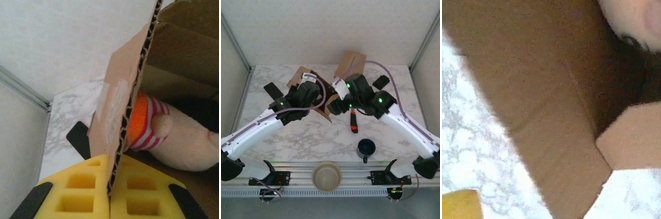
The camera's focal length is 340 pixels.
Distance from the spot at (449, 179) to the spot at (563, 80) in cm? Roughly is fine. Write numbers in words.
Answer: Twenty-four centimetres
Find the depth of the spot at (655, 6). Use cm. Roughly is fine. Write numbers in words.
Answer: Twenty-four centimetres
Next: the spot at (449, 179) or the spot at (536, 45), which is closer to the camera?
Answer: The spot at (536, 45)
Give an estimate of the distance between the spot at (587, 114) and the spot at (536, 45). Use cm. Roughly is fine. Write numbers in words.
Answer: Seven centimetres
What depth does the camera see the spot at (466, 139) at in cm? Roughly is fine. Write numbers in words.
Answer: Forty-three centimetres
